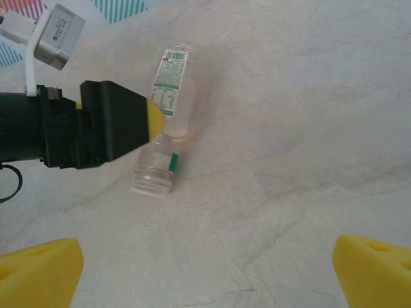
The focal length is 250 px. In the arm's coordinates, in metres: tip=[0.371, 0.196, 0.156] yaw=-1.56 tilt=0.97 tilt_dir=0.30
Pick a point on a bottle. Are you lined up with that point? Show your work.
Bottle: at (168, 102)
Going straight down, the gripper lands at: (271, 265)
Offset right in the image ~ -0.076 m
Offset up in the image ~ 0.152 m
Image right, in the arm's axes = (cos(yaw), sin(yaw)) = (cos(-1.56), sin(-1.56)) = (0.011, -1.000)
Image up, in the arm's axes = (-sin(yaw), cos(yaw)) = (1.000, 0.011)
Move = offset right * image right + offset up * image up = -0.076 * (0.011, -1.000) + 0.152 * (1.000, 0.011) = (0.151, 0.078) m
Goal = tip + move = (0.371, 0.196) + (0.151, 0.078) = (0.522, 0.274) m
Length of the move = sqrt(0.151**2 + 0.078**2) = 0.170 m
Lined up (within 0.02 m)? 0.170 >= 0.02, so no
